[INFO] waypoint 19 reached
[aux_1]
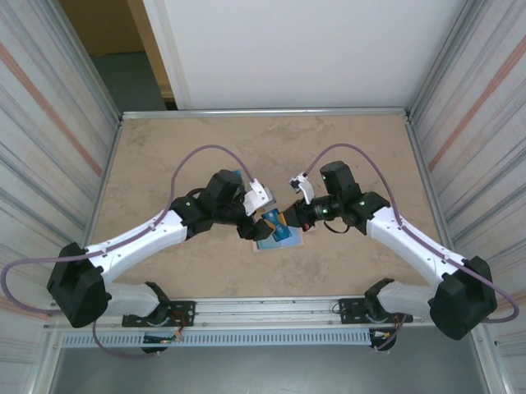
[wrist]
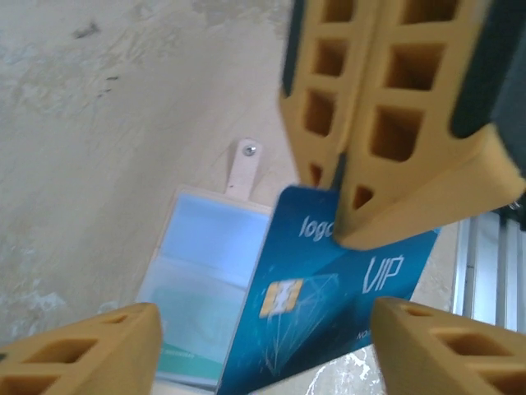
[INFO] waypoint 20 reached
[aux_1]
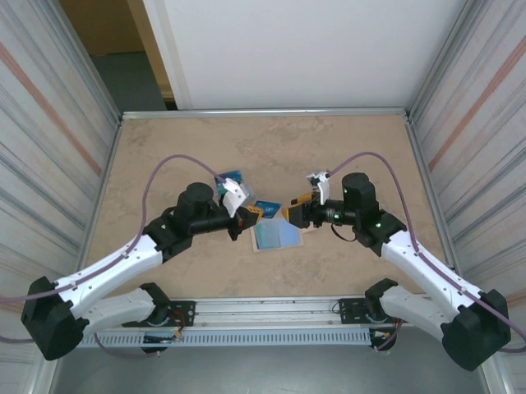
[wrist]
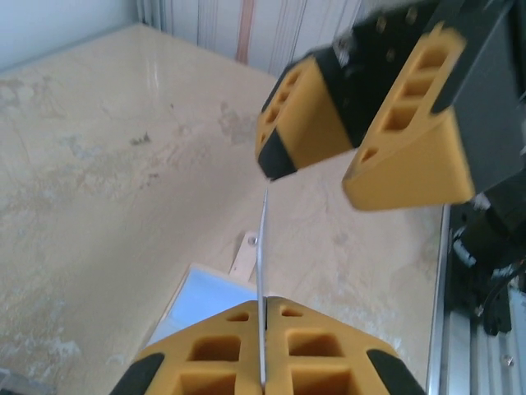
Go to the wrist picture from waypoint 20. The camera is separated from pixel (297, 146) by 17 centimetres.
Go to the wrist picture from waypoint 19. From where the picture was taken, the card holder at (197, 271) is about 25 centimetres away.
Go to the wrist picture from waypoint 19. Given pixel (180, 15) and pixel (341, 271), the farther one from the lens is pixel (180, 15).
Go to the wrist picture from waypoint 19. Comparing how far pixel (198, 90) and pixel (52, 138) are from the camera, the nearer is pixel (52, 138).
